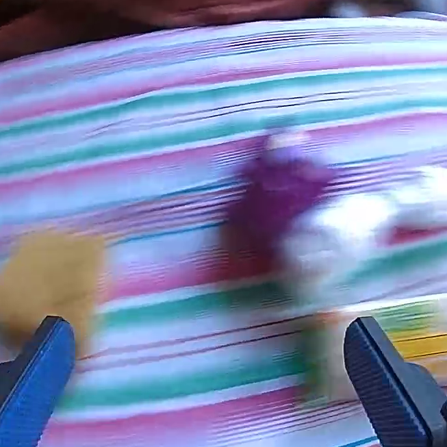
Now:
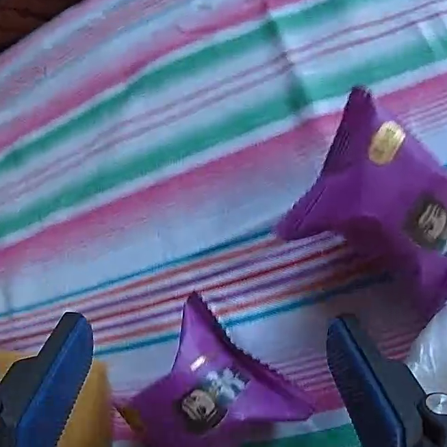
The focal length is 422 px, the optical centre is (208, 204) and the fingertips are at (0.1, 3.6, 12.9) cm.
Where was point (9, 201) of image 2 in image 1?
[19, 153]
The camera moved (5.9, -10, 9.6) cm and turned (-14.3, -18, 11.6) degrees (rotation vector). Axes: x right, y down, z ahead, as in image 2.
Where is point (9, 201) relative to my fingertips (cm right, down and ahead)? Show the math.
Same point in image 1: (19, 153)
Lens distortion: large, but it mostly cancels out here
With the camera's turn undone = (19, 153) rotated by (14.3, 18, -11.6) degrees = (141, 76)
Disparity in x = 141 - 9 = 132 px
Pixels from centre = 141 - 208 = -67 px
Depth = (focal length * move right - pixels from centre * move ahead) / disparity = (422 * 5.9 - (-67) * 9.6) / 132 = (2489.8 - (-643.2)) / 132 = 3133 / 132 = 23.7 cm
Right of the camera: about -12.1 cm
Down from the camera: about -0.2 cm
Offset = (right, down, depth) - fingertips = (-12.1, -0.2, 23.7) - (0.1, 3.6, 12.9) = (-12.2, -3.8, 10.8) cm
Would the fingertips close on that exact spot? no
